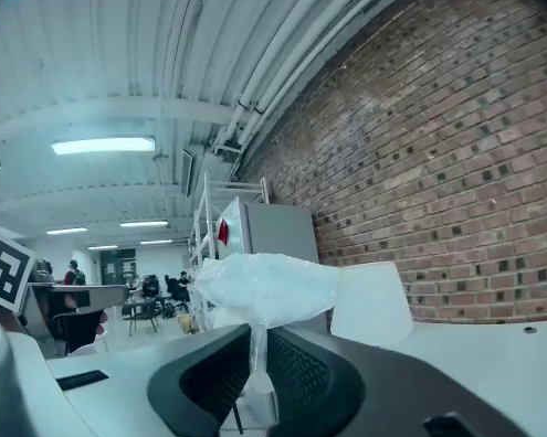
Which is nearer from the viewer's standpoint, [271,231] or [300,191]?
[271,231]

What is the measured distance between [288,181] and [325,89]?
2.627ft

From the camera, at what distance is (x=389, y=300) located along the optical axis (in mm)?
304

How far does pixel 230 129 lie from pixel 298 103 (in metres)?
0.701

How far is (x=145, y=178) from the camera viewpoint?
2.522 metres

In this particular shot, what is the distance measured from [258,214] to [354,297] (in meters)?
0.685

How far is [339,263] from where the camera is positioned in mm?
1023

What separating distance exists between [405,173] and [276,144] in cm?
124.4

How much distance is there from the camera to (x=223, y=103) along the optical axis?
166.3 cm

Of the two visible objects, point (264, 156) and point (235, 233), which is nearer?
point (235, 233)

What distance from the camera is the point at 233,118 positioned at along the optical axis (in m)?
1.465

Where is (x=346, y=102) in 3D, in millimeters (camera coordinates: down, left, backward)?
(-782, -484, -973)

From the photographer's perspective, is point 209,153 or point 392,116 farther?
point 209,153

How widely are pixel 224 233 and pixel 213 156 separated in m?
1.416

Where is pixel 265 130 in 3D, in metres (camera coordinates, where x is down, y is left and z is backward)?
(-0.999, 0.080, -1.814)

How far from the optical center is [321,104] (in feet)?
3.807

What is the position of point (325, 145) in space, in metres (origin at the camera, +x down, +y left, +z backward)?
(-0.528, -0.370, -1.143)

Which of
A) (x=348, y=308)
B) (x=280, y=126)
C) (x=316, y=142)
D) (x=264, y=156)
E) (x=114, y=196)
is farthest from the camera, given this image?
(x=114, y=196)

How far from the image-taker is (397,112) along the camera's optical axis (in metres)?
0.712

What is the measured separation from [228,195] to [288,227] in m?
0.851

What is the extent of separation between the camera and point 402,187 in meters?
0.723

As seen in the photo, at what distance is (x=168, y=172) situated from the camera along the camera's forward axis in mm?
2543

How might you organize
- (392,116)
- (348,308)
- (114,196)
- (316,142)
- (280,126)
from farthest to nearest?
(114,196) > (280,126) > (316,142) > (392,116) > (348,308)
